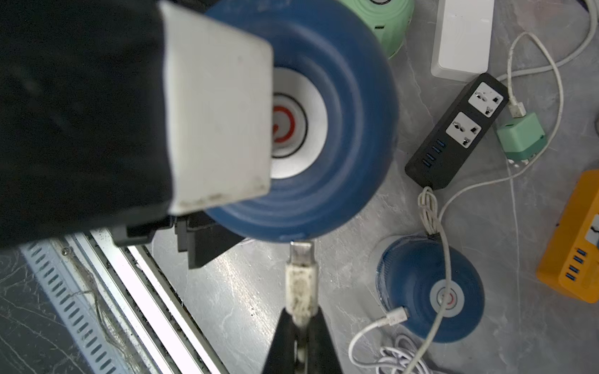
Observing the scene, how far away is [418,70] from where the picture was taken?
1.163 feet

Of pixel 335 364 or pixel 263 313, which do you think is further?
pixel 263 313

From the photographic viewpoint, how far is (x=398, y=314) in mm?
216

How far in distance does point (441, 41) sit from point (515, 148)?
0.166m

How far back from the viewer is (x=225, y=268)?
1.080ft

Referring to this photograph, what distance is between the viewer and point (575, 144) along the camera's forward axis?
340 millimetres

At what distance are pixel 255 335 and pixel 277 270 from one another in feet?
0.271

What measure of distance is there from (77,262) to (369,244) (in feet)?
1.331

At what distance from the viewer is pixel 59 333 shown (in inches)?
12.60

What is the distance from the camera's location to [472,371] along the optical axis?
0.313 meters

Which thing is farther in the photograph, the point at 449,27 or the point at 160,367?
the point at 449,27

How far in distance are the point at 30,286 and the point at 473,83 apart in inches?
25.86

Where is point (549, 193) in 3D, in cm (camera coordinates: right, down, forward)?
(33.9, 0.8, 33.4)

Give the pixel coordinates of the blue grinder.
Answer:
[330,123]

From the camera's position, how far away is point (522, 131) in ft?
1.013

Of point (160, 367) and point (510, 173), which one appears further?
point (510, 173)

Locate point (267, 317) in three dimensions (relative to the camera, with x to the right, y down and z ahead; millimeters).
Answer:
(-43, 163, 322)

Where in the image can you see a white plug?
(301, 282)

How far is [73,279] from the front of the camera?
1.072 feet
